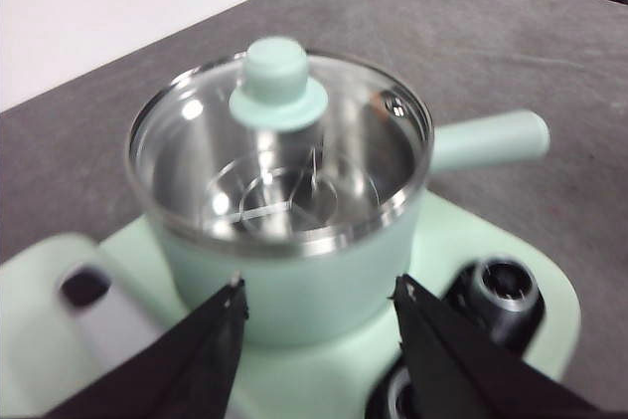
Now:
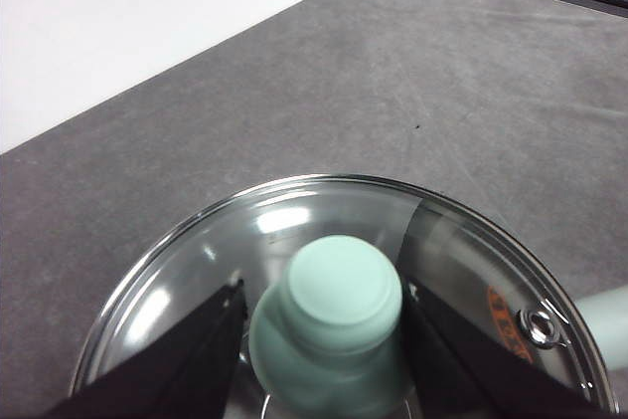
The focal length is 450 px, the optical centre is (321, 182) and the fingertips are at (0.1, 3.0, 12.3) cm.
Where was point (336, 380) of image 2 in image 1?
[279, 111]
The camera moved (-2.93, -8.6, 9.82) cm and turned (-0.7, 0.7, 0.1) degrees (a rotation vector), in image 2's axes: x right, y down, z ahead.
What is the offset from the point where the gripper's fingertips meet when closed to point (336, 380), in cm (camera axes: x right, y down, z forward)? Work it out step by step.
Match in image 1: (279, 111)
Lens distortion: small
Without the rotation = (279, 111) rotated by (0.7, -0.7, -0.1) degrees = (273, 105)
Parallax in y = 105 - 380 = -275 px
Pixels from centre = 105 - 182 = -77 px
Depth = (focal length × move down - pixels from centre × move ahead) / parallax = (450 × (-8.6) - (-77) × 9.82) / (-275) = (-3870 - (-756.14)) / (-275) = -3113.86 / (-275) = 11.3 cm
Right of the camera = (x - centre x) × depth / focal length = (336 - 321) × 11.3 / 450 = 0.4 cm
Down from the camera = (y - centre y) × depth / focal length = (380 - 182) × 11.3 / 450 = 5.0 cm
Offset = (right, down, depth) - fingertips = (0.4, 5.0, 11.3) - (0.1, 3.0, 12.3) = (0.3, 2.0, -1.0) cm
If I closed now, would that point be between the fingertips? maybe
